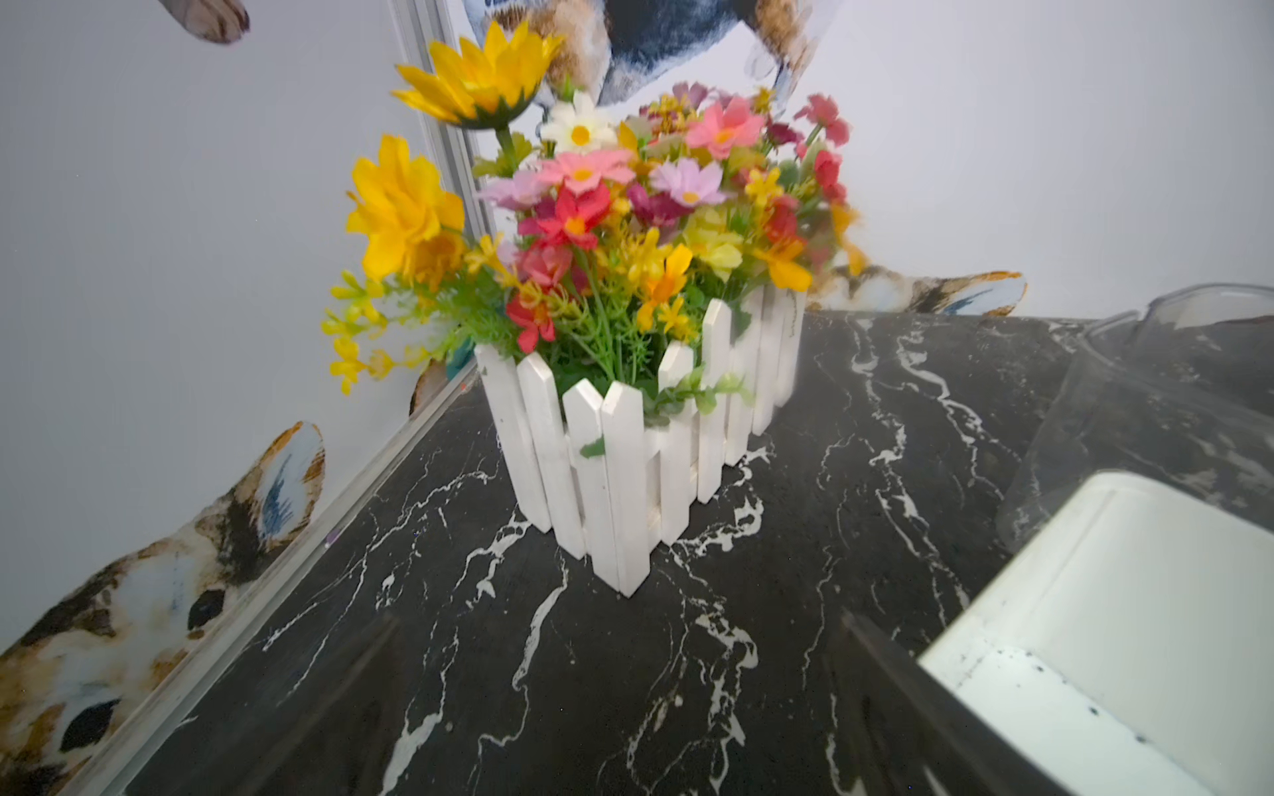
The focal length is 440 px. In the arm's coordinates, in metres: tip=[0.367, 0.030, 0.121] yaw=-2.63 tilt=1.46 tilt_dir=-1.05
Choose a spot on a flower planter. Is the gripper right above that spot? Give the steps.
Flower planter: at (620, 482)
Going straight down, the gripper lands: below the picture
Gap right in the picture ≈ -0.004 m
Gap up in the picture ≈ 0.083 m
Picture right, in the arm's axes = (cos(yaw), sin(yaw)) = (cos(-2.63), sin(-2.63)) = (-0.872, -0.490)
Picture up, in the arm's axes = (-sin(yaw), cos(yaw)) = (0.490, -0.872)
Move = gap right * picture right + gap up * picture up = -0.004 * (-0.872, -0.490) + 0.083 * (0.490, -0.872) = (0.044, -0.070) m
New position = tip + move = (0.367, 0.030) + (0.044, -0.070) = (0.411, -0.040) m
Length of the move = sqrt(0.044^2 + (-0.070)^2) = 0.083 m
Lined up (within 0.02 m)? 0.083 >= 0.02, so no
